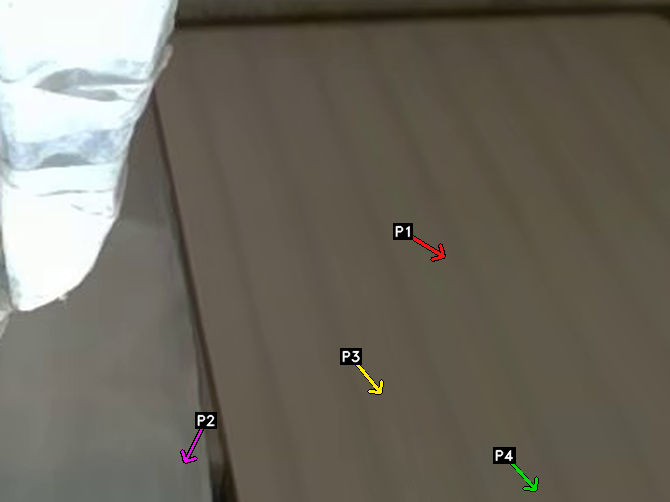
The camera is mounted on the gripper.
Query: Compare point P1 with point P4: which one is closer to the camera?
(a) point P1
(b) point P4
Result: b
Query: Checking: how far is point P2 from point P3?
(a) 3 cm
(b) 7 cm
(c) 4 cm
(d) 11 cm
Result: d
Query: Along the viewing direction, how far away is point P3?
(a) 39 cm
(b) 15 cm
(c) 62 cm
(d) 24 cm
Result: c
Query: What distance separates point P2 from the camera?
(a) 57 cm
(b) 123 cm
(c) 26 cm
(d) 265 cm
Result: a
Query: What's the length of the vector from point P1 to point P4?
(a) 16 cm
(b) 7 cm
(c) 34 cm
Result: a
